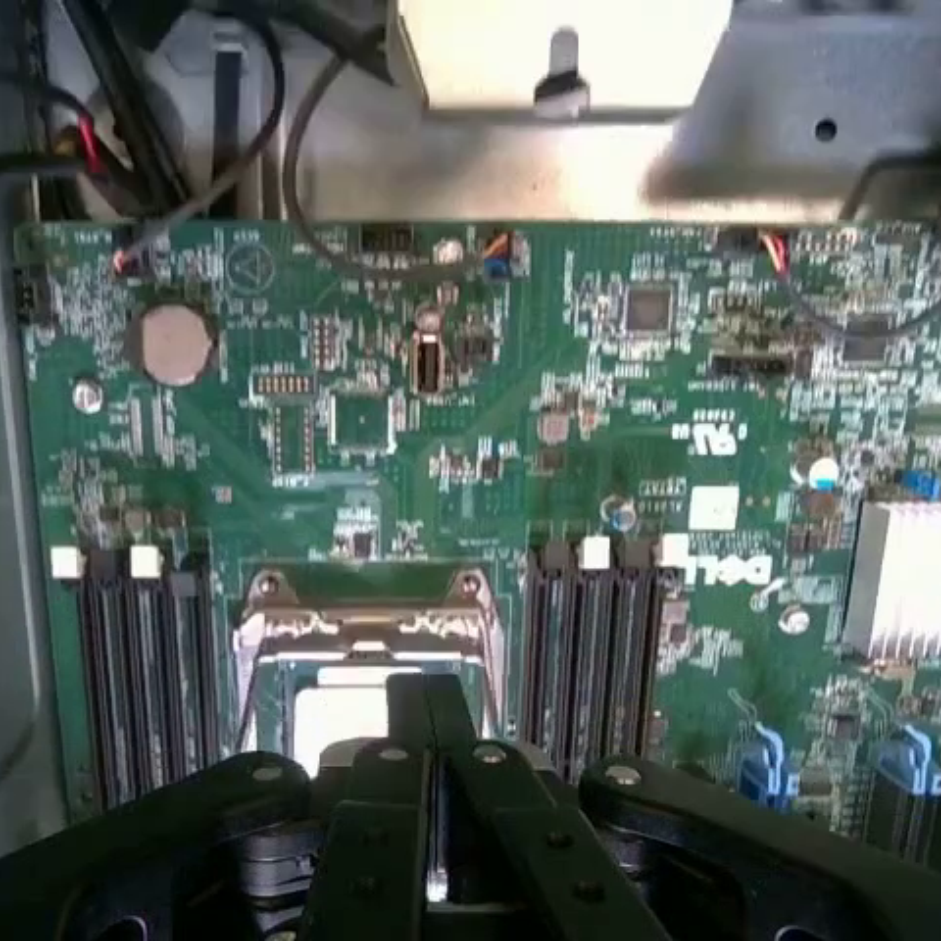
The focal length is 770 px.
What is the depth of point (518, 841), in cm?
8.2
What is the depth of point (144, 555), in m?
0.193
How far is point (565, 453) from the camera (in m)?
0.206
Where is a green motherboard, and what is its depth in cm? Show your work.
Position in the image: (283, 442)
Endpoints: (40, 527), (860, 530)
Size in the image = √((860 − 40)² + (530 − 527)²) = 820 px
True size ≈ 22.6 cm
Depth = focal length × true size / size in the image = 770 × 22.6 / 820 = 21.2 cm
